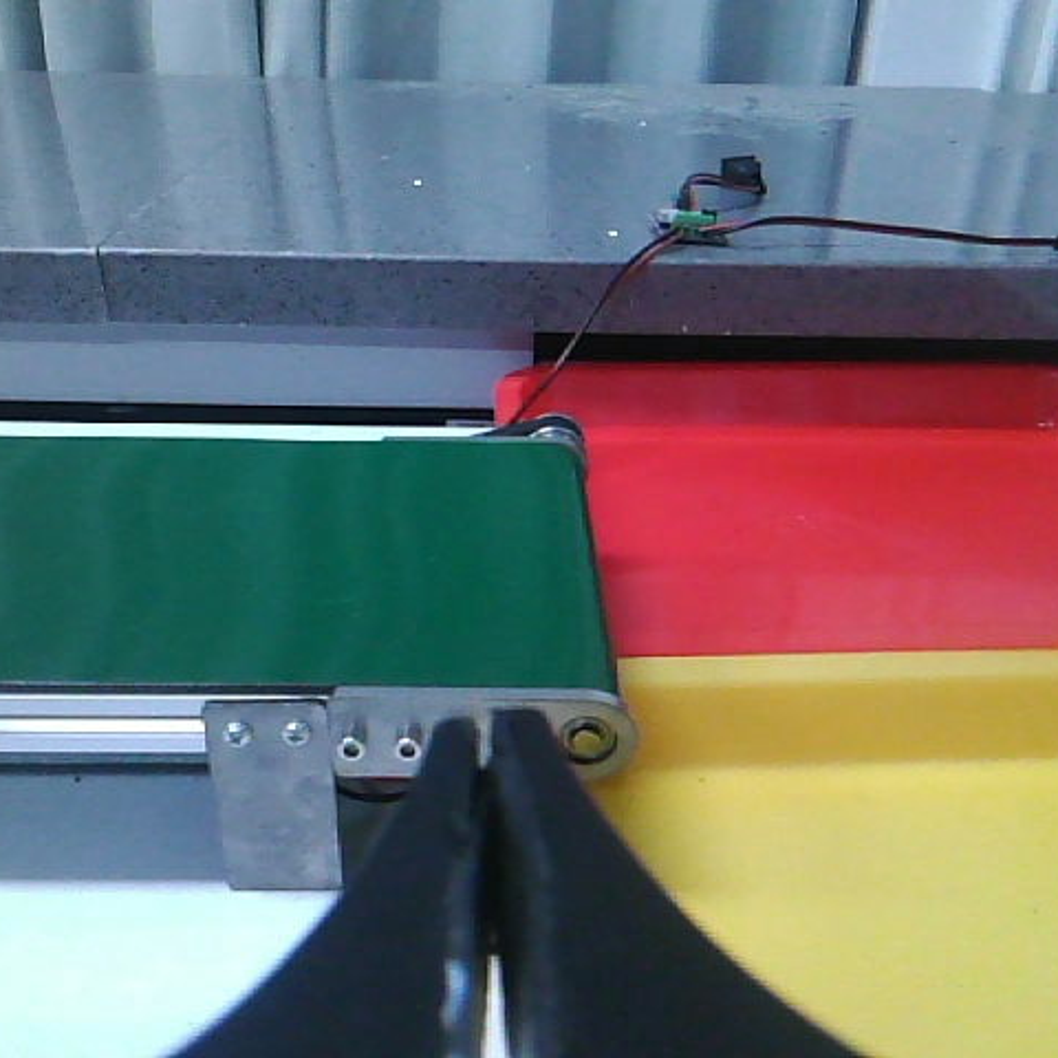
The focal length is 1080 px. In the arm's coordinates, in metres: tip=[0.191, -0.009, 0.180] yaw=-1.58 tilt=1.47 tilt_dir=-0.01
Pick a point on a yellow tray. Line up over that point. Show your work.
Yellow tray: at (884, 862)
Where the gripper would land: below the picture
Offset right in the picture ≈ 0.113 m
Offset up in the picture ≈ 0.153 m
Picture right, in the arm's axes = (cos(yaw), sin(yaw)) = (cos(-1.58), sin(-1.58)) = (-0.009, -1.000)
Picture up, in the arm's axes = (-sin(yaw), cos(yaw)) = (1.000, -0.009)
Move = offset right × picture right + offset up × picture up = 0.113 × (-0.009, -1.000) + 0.153 × (1.000, -0.009) = (0.152, -0.114) m
New position = tip + move = (0.191, -0.009) + (0.152, -0.114) = (0.343, -0.123) m
Length of the move = √(0.152² + (-0.114)²) = 0.190 m
Lined up before moving (within 0.02 m)? 0.190 ≥ 0.02, so no
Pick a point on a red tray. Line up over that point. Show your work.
Red tray: at (840, 532)
Where the gripper would land: below the picture
Offset right in the picture ≈ 0.157 m
Offset up in the picture ≈ 0.351 m
Picture right, in the arm's axes = (cos(yaw), sin(yaw)) = (cos(-1.58), sin(-1.58)) = (-0.009, -1.000)
Picture up, in the arm's axes = (-sin(yaw), cos(yaw)) = (1.000, -0.009)
Move = offset right × picture right + offset up × picture up = 0.157 × (-0.009, -1.000) + 0.351 × (1.000, -0.009) = (0.350, -0.160) m
New position = tip + move = (0.191, -0.009) + (0.350, -0.160) = (0.541, -0.169) m
Length of the move = √(0.350² + (-0.160)²) = 0.385 m
Lined up before moving (within 0.02 m)? 0.385 ≥ 0.02, so no
